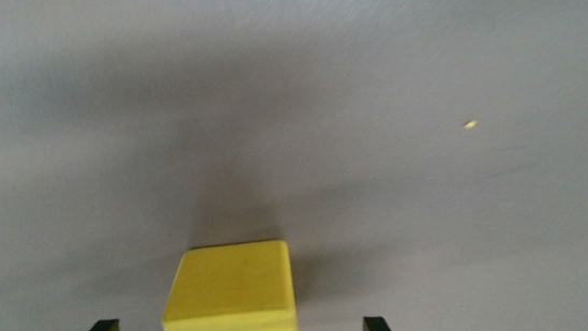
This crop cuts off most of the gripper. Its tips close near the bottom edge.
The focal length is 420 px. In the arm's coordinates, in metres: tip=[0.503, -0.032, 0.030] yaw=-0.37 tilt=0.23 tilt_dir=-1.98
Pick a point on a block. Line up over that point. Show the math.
Block: at (237, 324)
Spot straight below the gripper: (242, 326)
Offset right in the image ≈ -0.002 m
Offset up in the image ≈ 0.007 m
Image right, in the arm's axes = (cos(yaw), sin(yaw)) = (cos(-0.37), sin(-0.37)) = (0.932, -0.362)
Image up, in the arm's axes = (-sin(yaw), cos(yaw)) = (0.362, 0.932)
Move = offset right × image right + offset up × image up = -0.002 × (0.932, -0.362) + 0.007 × (0.362, 0.932) = (0.001, 0.007) m
Goal = tip + move = (0.503, -0.032) + (0.001, 0.007) = (0.504, -0.025) m
Distance to move = √(0.001² + 0.007²) = 0.007 m
Lined up already (within 0.02 m)? 0.007 < 0.02, so yes
